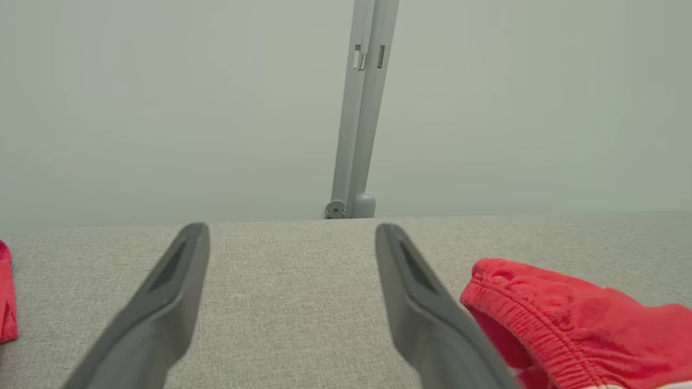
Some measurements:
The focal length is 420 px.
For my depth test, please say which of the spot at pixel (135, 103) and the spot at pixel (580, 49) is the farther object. the spot at pixel (580, 49)
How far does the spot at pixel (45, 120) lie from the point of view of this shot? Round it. 22 in
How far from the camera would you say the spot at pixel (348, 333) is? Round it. 11 in
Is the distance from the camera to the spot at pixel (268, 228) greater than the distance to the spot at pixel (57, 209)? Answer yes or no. no
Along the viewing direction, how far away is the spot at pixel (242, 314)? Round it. 11 in
